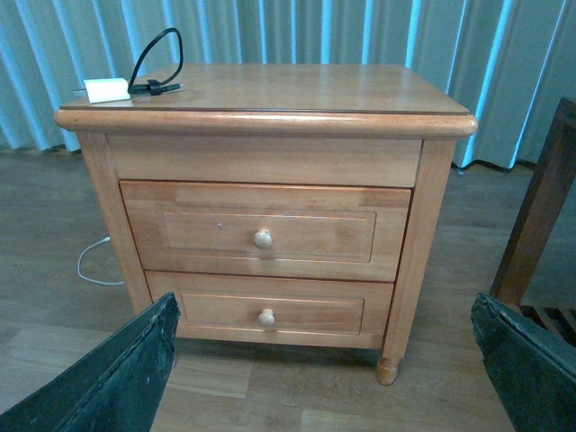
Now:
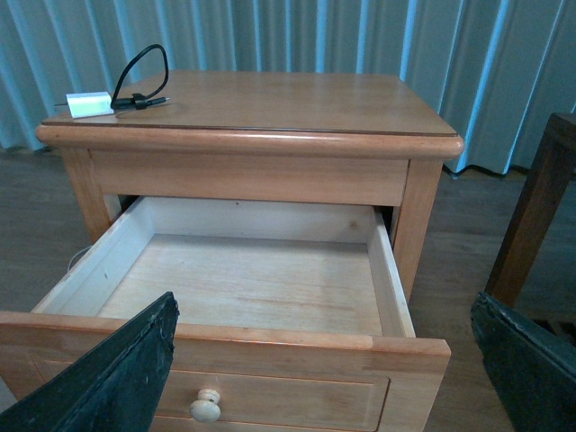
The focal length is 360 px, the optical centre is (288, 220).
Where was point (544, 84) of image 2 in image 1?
[549, 77]
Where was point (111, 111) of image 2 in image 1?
[127, 96]
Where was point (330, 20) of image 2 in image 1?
[335, 16]
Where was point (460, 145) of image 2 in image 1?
[473, 123]
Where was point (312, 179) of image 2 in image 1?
[326, 161]
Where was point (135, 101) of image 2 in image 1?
[150, 87]
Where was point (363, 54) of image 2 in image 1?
[368, 49]
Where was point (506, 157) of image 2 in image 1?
[512, 151]
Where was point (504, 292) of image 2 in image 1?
[514, 280]
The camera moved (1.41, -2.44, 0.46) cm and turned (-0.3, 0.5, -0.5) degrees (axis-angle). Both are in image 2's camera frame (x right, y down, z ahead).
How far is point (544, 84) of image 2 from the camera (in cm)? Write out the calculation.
Match in image 1: (549, 77)
Lens distortion: small
Corrected for the turn = (549, 77) rotated by (0.3, -0.5, 0.5) degrees = (546, 78)
Shift in y = 78 - 84 = -6 px, too small to triangulate
Estimated depth ≈ 125.5 cm
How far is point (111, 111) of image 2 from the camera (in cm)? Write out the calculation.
Match in image 1: (127, 96)
Lens distortion: small
Corrected for the turn = (127, 96) rotated by (0.3, -0.5, 0.5) degrees = (124, 92)
Shift in y = 92 - 111 = -19 px
Pixels from centre = 92 - 220 = -128 px
Depth = (focal length * move down - pixels from centre * move ahead) / shift = (360 * (-2.44) - (-128) * 0.46) / (-19) = (-878.4 - (-58.88)) / (-19) = -819.52 / (-19) = 43.1 cm
